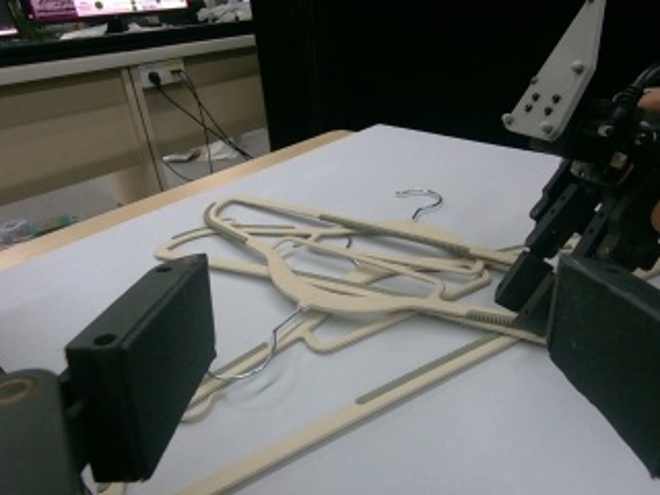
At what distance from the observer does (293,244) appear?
0.41 m

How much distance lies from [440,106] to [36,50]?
3.750ft

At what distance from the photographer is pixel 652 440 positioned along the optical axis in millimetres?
68

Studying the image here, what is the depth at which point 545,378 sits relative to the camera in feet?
0.83

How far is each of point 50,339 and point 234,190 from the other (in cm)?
26.6

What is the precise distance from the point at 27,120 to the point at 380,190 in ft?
4.41

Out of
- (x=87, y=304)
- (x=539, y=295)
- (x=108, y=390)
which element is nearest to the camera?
(x=108, y=390)

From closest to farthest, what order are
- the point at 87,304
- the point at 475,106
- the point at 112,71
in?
the point at 87,304 → the point at 475,106 → the point at 112,71

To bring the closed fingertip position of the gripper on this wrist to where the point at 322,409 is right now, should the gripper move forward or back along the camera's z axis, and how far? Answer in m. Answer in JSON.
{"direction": "forward", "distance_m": 0.137}

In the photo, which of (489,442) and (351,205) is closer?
(489,442)

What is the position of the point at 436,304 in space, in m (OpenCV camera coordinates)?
(0.075, 0.040, 0.313)

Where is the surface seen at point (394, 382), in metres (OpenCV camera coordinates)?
(0.038, 0.079, 0.260)

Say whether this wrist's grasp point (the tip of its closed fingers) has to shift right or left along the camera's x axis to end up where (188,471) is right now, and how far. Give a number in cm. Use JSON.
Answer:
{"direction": "left", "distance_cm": 8.4}

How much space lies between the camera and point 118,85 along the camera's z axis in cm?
148.9

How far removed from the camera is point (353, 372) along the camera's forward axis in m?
0.27

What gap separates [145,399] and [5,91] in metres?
1.61

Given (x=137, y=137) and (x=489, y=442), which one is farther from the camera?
(x=137, y=137)

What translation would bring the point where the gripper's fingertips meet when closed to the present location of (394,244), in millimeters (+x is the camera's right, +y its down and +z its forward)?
(45, -9, 290)

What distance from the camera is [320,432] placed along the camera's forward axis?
0.768 ft

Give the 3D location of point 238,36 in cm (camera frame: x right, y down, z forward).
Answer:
(-32.7, -75.8, 160.0)

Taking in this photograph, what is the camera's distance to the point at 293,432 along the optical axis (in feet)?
0.78

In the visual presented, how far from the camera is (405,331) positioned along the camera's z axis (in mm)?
300

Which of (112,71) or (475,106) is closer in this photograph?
(475,106)

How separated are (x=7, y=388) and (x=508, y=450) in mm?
220

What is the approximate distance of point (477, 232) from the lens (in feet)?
1.33

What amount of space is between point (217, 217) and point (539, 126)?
0.33 meters

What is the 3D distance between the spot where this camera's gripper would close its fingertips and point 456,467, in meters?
0.15
